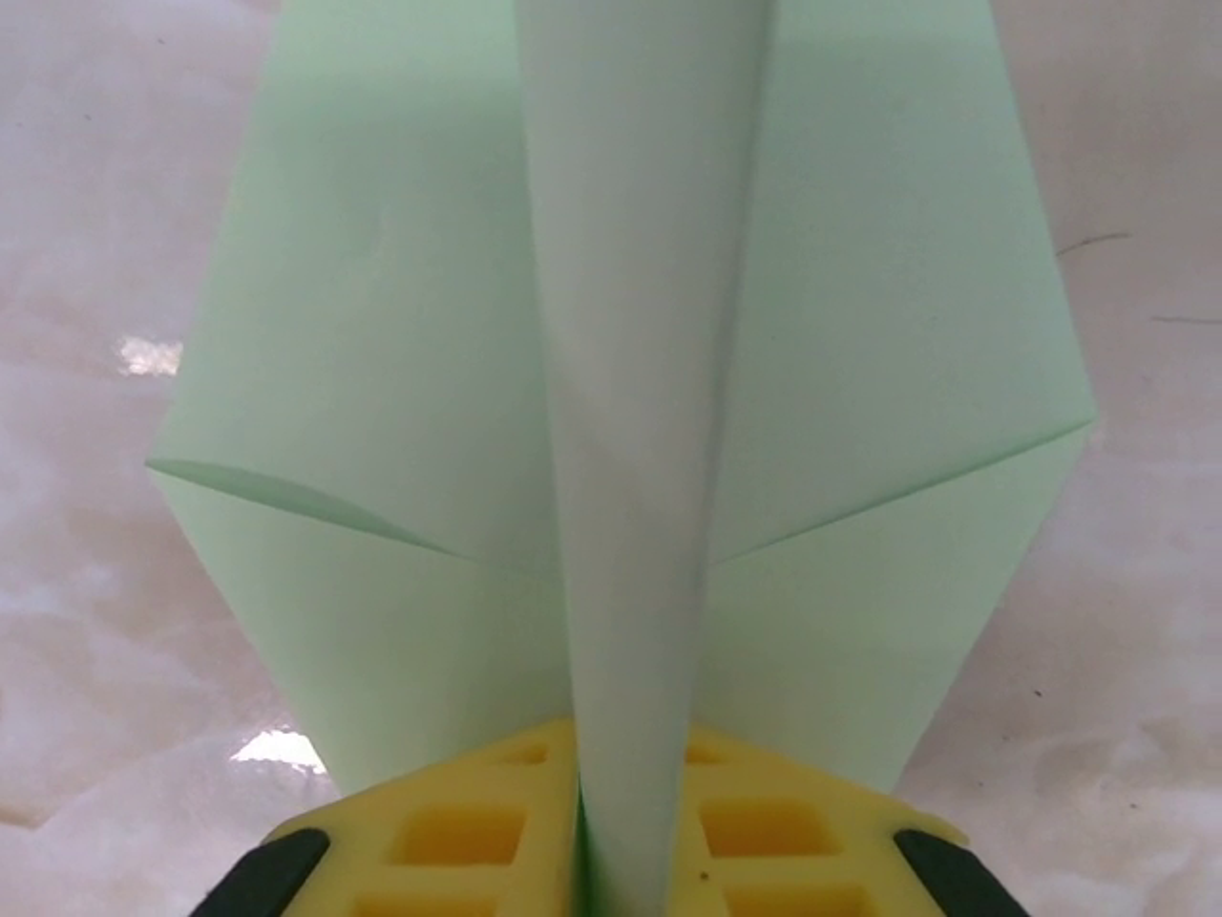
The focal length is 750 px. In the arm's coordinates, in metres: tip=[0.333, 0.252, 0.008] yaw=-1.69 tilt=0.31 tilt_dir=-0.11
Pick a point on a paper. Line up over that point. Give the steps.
Paper: pixel (354, 449)
Spot straight below the gripper: (616, 750)
Offset right in the picture: about -0.030 m
Offset up in the picture: about 0.038 m
Picture right, in the arm's axes = (cos(yaw), sin(yaw)) = (cos(-1.69), sin(-1.69)) = (-0.119, -0.993)
Picture up, in the arm's axes = (-sin(yaw), cos(yaw)) = (0.993, -0.119)
Move = offset right * picture right + offset up * picture up = -0.030 * (-0.119, -0.993) + 0.038 * (0.993, -0.119) = (0.041, 0.025) m
Goal = tip + move = (0.333, 0.252) + (0.041, 0.025) = (0.374, 0.277) m
Length of the move = sqrt(0.041^2 + 0.025^2) = 0.048 m
Already lined up (within 0.02 m)? 0.048 >= 0.02, so no
